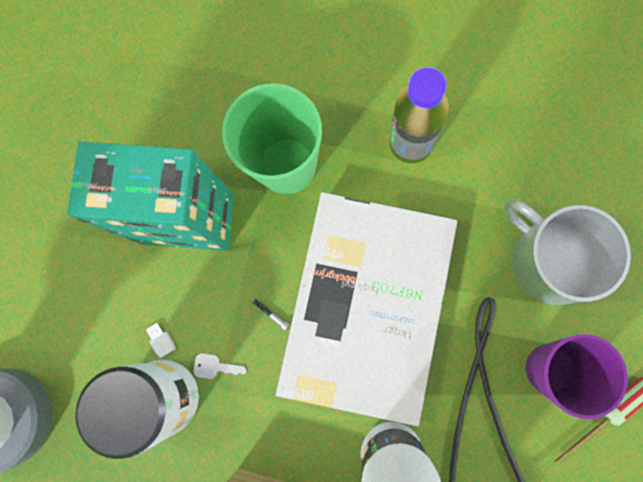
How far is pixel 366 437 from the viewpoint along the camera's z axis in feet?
1.883

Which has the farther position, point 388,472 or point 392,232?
point 392,232

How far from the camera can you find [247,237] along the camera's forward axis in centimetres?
62.3

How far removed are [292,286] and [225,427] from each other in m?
0.154

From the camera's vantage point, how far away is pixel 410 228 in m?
0.581

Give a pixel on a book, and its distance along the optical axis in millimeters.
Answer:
[367,309], 572 millimeters

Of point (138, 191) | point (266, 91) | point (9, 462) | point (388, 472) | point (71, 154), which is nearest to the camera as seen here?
point (388, 472)

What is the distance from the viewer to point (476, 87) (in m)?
0.632

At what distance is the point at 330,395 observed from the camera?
56.2cm

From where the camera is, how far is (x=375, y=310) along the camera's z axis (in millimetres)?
571

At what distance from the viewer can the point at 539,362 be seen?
521 mm

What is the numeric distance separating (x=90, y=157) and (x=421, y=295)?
31.5cm

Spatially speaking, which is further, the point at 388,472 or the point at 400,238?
the point at 400,238

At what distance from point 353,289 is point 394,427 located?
0.443ft

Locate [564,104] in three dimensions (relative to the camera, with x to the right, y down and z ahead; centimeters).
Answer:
(26.0, -14.6, 62.3)

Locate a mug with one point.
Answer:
[568, 253]

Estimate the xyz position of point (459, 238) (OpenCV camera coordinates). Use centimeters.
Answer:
(14.3, -0.2, 60.9)

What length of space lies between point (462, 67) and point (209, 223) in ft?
1.054

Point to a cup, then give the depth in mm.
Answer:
[274,137], 621 mm

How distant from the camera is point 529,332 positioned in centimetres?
59.1
